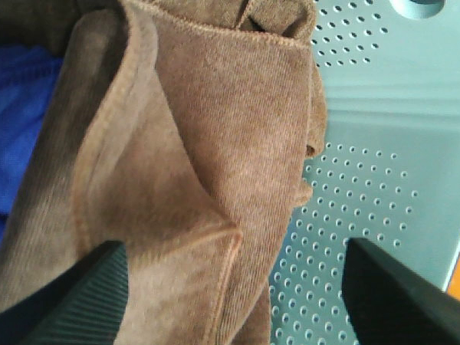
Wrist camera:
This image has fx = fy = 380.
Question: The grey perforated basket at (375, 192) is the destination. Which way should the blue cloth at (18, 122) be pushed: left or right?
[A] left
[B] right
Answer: B

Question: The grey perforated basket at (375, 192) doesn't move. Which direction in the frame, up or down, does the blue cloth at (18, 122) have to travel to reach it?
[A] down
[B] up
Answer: A

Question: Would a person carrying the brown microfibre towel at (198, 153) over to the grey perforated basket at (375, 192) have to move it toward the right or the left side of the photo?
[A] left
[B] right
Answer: B

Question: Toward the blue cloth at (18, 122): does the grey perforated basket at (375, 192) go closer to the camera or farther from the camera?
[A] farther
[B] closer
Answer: B

